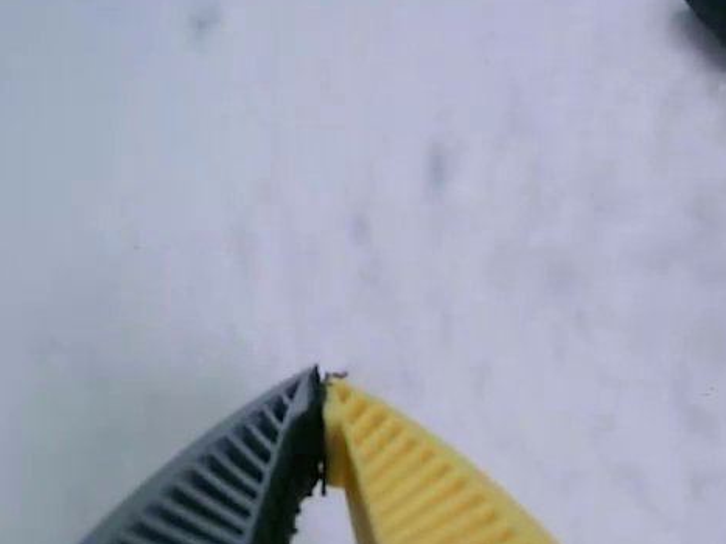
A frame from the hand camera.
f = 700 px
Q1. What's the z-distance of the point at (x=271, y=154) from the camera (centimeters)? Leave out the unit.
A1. 25.6

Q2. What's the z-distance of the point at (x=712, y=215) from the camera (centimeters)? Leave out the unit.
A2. 20.7

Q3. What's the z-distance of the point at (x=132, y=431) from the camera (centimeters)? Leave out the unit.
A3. 22.7

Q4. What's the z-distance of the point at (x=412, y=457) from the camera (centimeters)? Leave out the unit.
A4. 10.6

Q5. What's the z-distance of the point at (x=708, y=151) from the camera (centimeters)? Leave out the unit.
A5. 21.4

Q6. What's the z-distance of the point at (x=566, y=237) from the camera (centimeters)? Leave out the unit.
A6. 21.6

